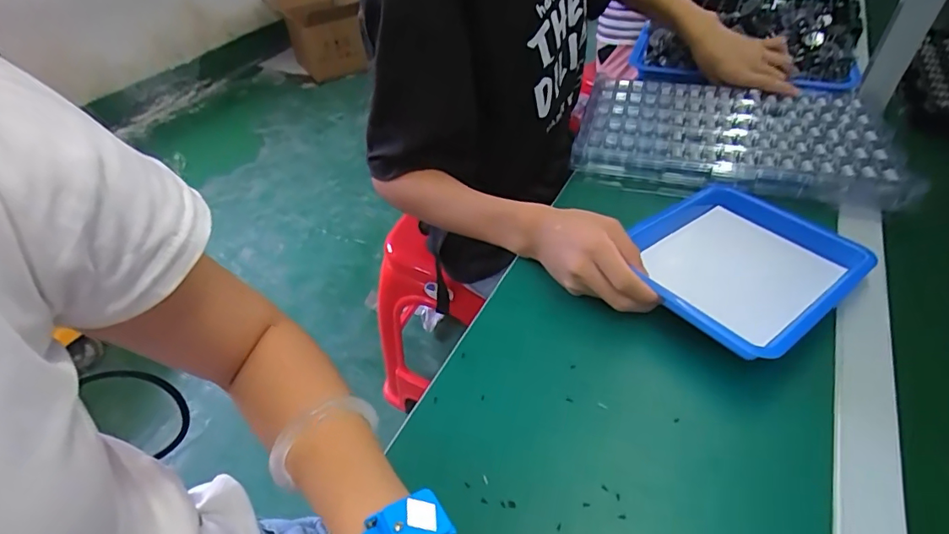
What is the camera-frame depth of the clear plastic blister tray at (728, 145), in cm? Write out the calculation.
Edges: (573, 147), (928, 183)
True span across the view ≈ 46.6 cm
Span in the image = √((928 - 573)² + (183 - 147)²) = 357 px
Focal length ≈ 490 px
Depth = focal length × true span / span in the image = 490 × 46.6 / 357 = 64.0 cm
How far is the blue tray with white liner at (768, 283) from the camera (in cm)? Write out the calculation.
Edges: (663, 210), (825, 316)
True span across the view ≈ 18.8 cm
Span in the image = √((825 - 663)² + (316 - 210)²) = 194 px
Depth = focal length × true span / span in the image = 490 × 18.8 / 194 = 47.5 cm
